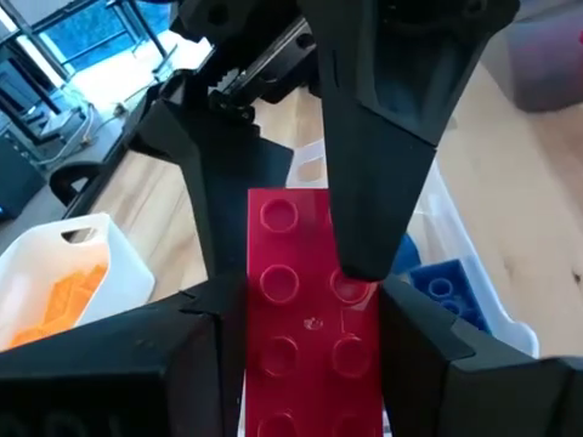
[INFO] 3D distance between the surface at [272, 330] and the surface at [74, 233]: 0.368 metres
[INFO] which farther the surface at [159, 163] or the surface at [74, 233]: The surface at [159, 163]
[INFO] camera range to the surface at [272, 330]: 0.091 metres
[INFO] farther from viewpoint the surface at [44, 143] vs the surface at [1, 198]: The surface at [44, 143]
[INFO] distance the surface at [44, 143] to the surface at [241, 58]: 4.341 metres
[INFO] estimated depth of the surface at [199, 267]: 0.375 metres
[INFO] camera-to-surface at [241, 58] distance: 0.140 metres
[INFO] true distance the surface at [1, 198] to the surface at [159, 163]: 3.123 metres
